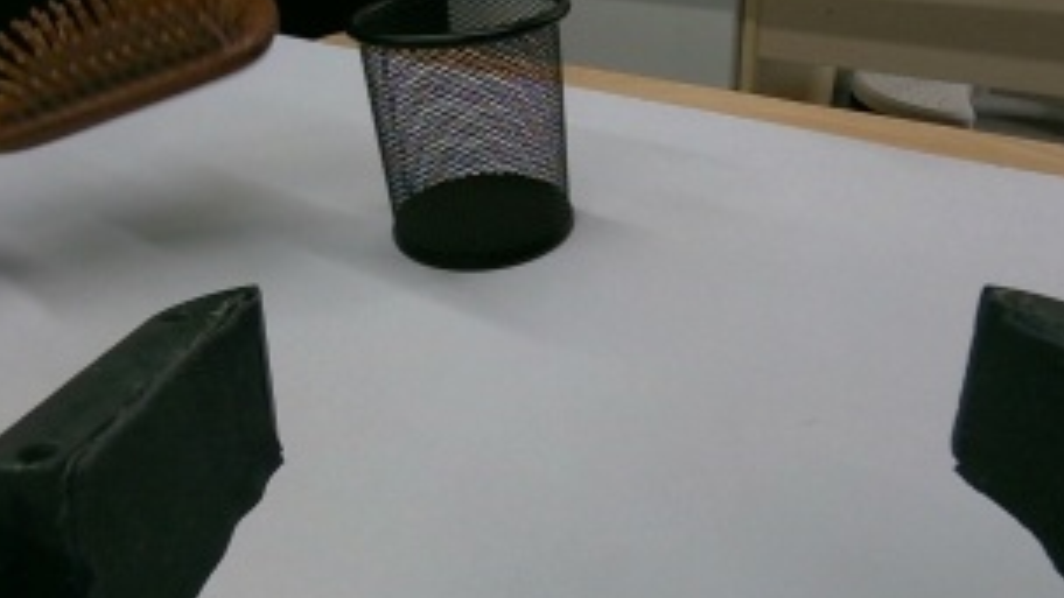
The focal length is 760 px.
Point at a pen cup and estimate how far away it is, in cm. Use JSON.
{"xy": [474, 117], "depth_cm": 29.0}
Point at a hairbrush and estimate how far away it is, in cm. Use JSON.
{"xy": [124, 47], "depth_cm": 31.5}
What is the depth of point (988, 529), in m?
0.196
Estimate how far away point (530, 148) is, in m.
0.305
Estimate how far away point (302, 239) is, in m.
0.352
